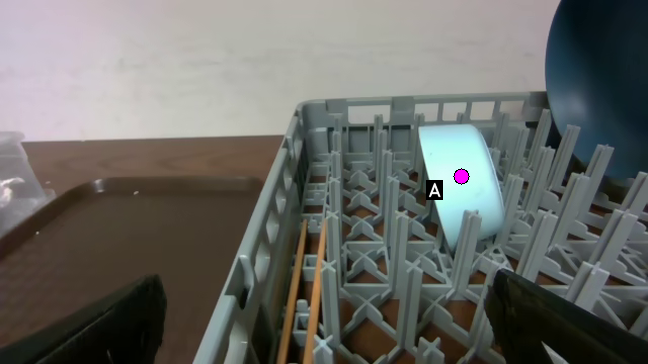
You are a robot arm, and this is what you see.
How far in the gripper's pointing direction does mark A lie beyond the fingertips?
172 mm
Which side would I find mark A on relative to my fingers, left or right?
right
